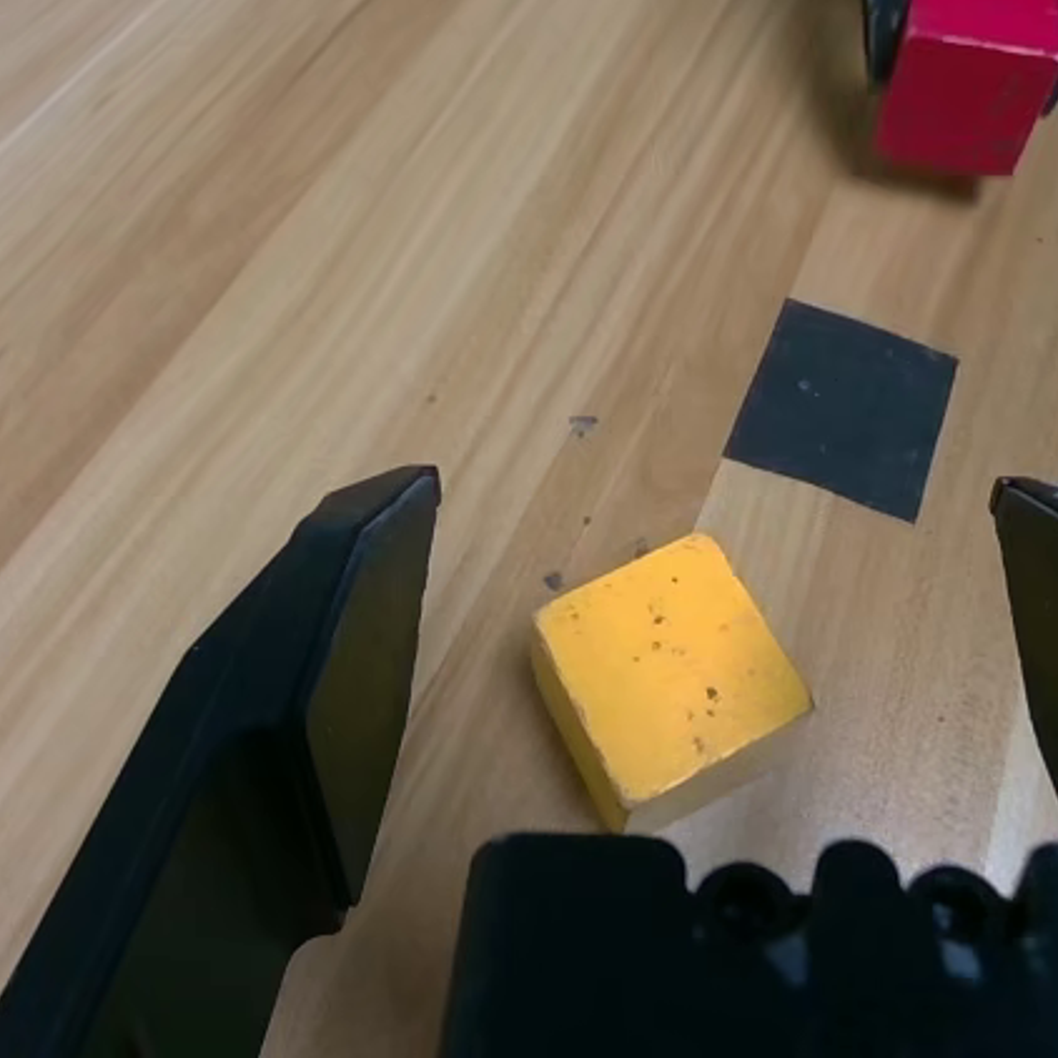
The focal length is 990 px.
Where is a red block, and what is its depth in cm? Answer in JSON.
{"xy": [984, 41], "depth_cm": 26.3}
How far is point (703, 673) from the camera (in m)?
0.176
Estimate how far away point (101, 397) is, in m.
0.245
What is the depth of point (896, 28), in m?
0.278
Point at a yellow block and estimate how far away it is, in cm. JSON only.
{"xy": [670, 688], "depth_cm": 17.4}
